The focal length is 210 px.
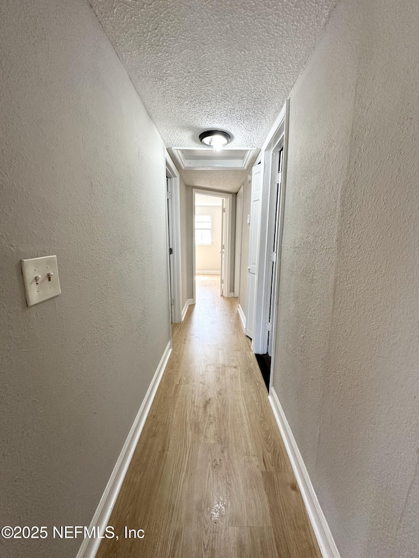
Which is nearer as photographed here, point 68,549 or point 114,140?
point 68,549

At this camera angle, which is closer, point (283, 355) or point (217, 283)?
point (283, 355)

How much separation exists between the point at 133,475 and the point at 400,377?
1366mm

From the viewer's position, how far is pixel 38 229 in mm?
596

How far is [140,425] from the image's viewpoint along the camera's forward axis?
1399 mm

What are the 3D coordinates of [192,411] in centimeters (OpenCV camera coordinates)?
(-13, 100, 156)

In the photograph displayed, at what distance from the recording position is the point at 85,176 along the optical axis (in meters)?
0.80

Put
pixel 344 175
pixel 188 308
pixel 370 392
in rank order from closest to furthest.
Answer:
pixel 370 392, pixel 344 175, pixel 188 308

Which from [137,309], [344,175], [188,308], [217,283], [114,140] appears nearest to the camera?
[344,175]

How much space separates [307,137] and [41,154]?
3.87 ft

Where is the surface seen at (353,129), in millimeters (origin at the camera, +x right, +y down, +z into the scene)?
(503, -523, 724)

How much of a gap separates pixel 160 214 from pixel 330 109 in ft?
4.71

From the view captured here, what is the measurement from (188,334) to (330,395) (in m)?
2.13

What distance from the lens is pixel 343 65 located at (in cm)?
78

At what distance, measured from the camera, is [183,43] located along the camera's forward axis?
0.97 m

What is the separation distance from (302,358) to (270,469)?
672 mm

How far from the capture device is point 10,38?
1.66 ft

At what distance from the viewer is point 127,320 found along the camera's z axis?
1.21 m

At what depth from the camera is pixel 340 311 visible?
804 millimetres

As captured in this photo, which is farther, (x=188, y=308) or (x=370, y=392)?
(x=188, y=308)

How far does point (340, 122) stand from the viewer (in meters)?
0.80

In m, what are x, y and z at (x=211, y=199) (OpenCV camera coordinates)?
(0.05, -2.31, 6.05)

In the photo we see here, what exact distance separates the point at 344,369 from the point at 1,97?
1276 millimetres
